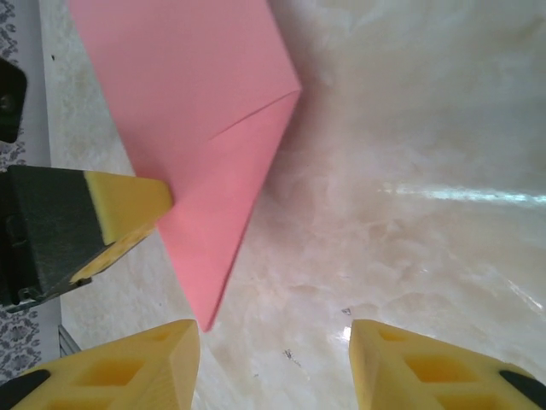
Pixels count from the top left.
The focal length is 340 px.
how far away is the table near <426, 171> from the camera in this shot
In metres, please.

about 0.141 m

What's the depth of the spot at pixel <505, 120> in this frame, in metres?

about 0.120 m

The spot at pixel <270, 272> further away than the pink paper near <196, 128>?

yes

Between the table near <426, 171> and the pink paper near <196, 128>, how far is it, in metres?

about 0.108 m

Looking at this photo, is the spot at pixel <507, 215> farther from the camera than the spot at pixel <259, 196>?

no

